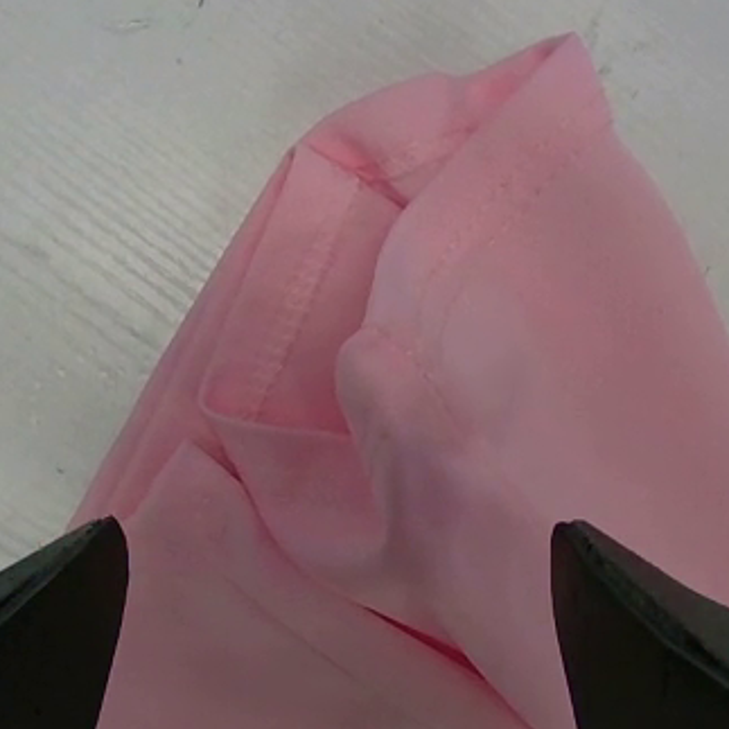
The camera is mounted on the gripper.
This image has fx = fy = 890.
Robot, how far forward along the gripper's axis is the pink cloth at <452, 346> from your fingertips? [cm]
6.1 centimetres
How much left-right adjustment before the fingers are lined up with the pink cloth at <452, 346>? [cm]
2.3 centimetres right
